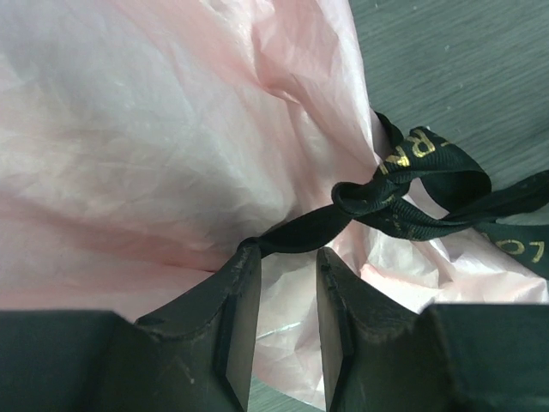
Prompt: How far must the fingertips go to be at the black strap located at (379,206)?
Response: 5.1cm

